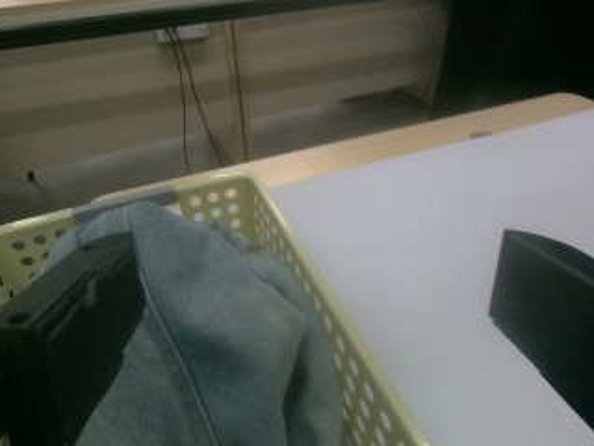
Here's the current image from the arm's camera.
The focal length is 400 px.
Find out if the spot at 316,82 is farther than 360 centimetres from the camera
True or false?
false
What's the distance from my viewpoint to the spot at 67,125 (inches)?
around 50.8 inches
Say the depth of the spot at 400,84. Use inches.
around 72.1 inches
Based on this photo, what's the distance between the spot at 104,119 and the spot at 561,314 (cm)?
around 148.2 centimetres
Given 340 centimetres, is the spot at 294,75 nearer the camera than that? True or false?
true
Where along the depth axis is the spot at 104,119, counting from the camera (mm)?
around 1331 millimetres
